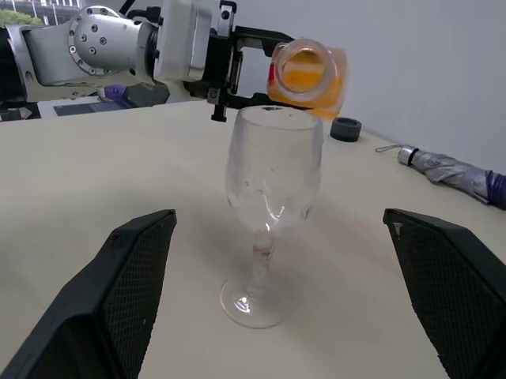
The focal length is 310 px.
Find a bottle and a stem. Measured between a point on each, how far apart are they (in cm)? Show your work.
Bottle: at (308, 70), depth ≈ 22.7 cm
Stem: at (264, 240), depth ≈ 24.4 cm
Offset in the image plane ≈ 13.1 cm
Depth offset = 24.4 − 22.7 = 1.7 cm
Total distance = √(offset in the image plane² + depth offset²) = √(13.1² + 1.7²) = 13.2 cm
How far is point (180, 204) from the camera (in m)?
0.40
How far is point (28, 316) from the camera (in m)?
0.25
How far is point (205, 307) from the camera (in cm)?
27.0
